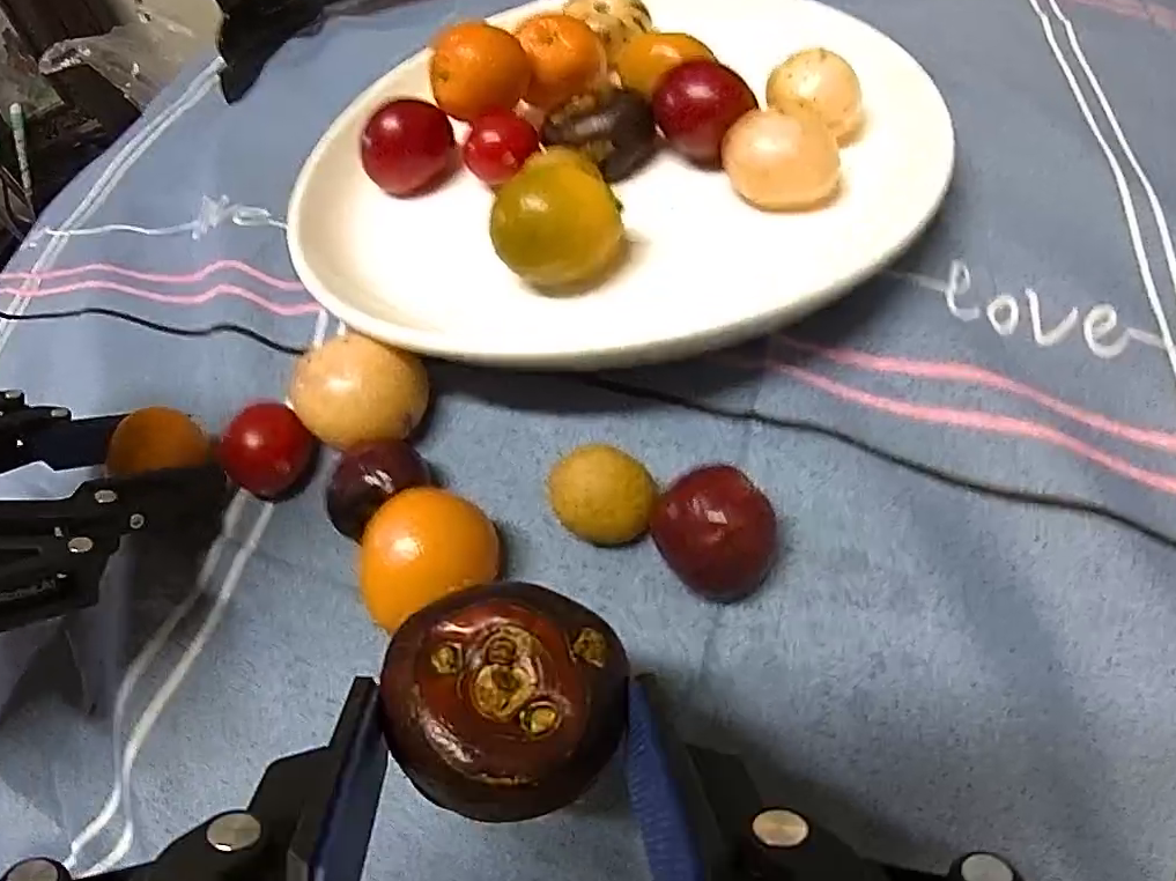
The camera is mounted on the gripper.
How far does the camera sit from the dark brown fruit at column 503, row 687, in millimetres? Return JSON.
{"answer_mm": 110}
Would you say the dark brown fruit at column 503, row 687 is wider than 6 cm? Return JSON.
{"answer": false}
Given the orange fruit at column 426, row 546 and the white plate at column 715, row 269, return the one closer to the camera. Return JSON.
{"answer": "orange fruit"}
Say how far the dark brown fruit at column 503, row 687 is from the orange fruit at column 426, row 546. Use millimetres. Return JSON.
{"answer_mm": 69}
